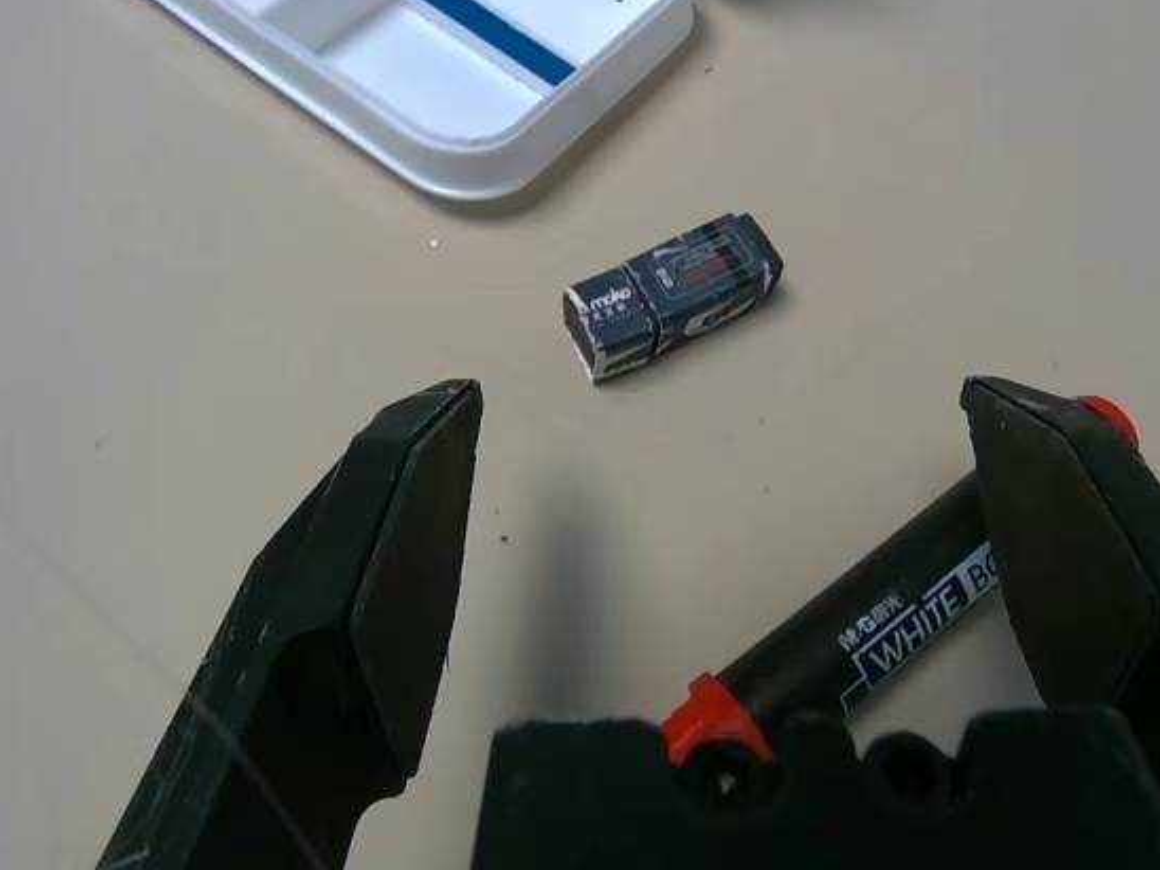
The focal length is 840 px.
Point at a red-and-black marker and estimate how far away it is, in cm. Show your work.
Position in the image: (837, 648)
Endpoints: (811, 600), (876, 687)
Size in pixels = √((876 − 811)² + (687 − 600)²) = 109 px
Physical size ≈ 1.7 cm
Distance = focal length × physical size ÷ size in pixels = 840 × 1.7 ÷ 109 = 13.1 cm
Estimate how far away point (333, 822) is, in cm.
7.8
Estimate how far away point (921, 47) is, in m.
0.208
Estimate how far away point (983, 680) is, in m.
0.149
